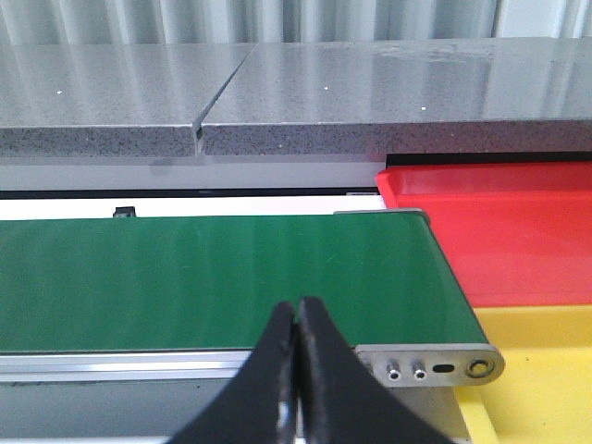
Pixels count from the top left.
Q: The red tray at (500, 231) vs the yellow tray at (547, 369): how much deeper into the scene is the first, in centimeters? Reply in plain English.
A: About 16.1cm further away.
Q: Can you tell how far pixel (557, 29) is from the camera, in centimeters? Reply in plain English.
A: I'd say 100.9cm.
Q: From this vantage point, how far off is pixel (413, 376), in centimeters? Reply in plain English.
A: The depth is 24.9cm.
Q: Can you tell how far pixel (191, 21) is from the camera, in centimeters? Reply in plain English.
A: The depth is 106.9cm.
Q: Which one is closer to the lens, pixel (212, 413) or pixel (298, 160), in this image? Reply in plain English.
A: Pixel (212, 413) is closer to the camera.
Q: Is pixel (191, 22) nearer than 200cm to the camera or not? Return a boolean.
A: True
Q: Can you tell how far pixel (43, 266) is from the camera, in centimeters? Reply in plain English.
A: 32.5cm.
